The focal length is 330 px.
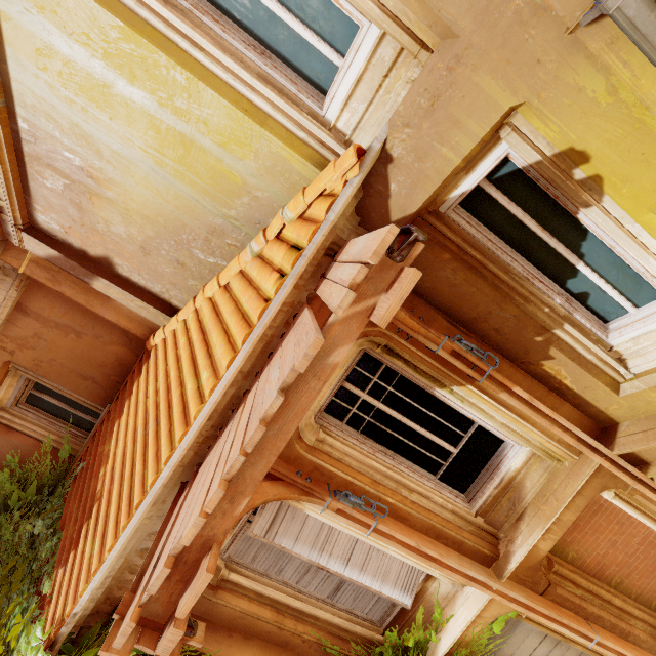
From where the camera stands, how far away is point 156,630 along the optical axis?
88.6 inches

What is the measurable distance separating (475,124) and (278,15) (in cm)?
182

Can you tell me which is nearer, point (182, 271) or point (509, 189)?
point (509, 189)

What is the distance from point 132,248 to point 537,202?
15.5ft

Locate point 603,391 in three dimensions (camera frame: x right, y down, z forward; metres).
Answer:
(3.21, 0.74, 3.83)

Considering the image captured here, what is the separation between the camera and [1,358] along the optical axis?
215 inches

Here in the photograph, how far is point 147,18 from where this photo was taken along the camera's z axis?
8.61ft

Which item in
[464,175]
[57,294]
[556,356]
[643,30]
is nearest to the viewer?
[643,30]

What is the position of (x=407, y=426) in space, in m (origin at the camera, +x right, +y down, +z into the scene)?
(1.07, 1.33, 4.43)

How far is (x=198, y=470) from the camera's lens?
3393mm

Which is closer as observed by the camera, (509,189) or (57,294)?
(509,189)

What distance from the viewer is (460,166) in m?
2.69

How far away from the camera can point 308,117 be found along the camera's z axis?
112 inches

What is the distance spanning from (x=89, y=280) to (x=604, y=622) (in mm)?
9147

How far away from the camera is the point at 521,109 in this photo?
2346 millimetres

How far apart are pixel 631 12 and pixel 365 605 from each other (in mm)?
6443

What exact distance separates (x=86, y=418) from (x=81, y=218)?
3980mm

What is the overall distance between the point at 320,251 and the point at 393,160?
3.21 ft

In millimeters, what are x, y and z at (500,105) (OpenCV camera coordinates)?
(1220, -1574, 2316)

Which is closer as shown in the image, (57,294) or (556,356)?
(556,356)

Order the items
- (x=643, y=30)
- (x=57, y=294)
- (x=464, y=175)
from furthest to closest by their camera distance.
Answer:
(x=57, y=294) → (x=464, y=175) → (x=643, y=30)

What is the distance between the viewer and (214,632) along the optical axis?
13.3 ft

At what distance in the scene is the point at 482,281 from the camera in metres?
3.37
